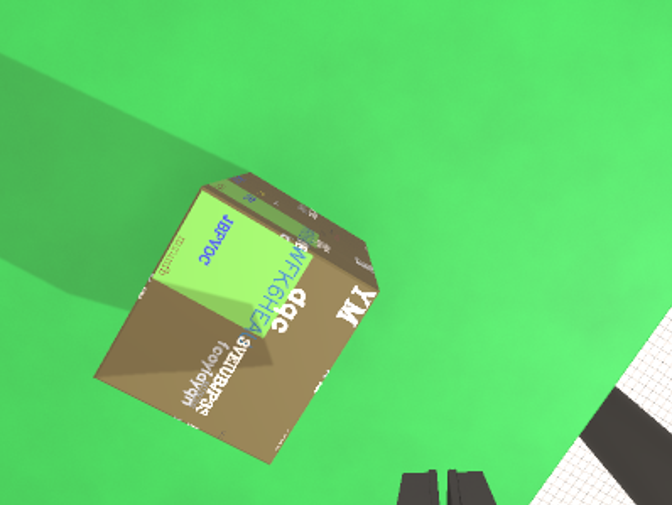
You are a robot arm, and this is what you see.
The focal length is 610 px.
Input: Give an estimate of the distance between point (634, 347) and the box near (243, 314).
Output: 20.4 cm or so.
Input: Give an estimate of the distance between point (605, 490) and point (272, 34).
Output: 133.5 cm or so.
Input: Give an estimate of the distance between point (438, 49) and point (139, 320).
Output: 16.6 cm or so.
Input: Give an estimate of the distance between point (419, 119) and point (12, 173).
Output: 17.1 cm or so.
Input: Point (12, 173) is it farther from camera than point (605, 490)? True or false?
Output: false
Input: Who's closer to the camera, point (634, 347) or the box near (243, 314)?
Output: The box near (243, 314) is nearer.
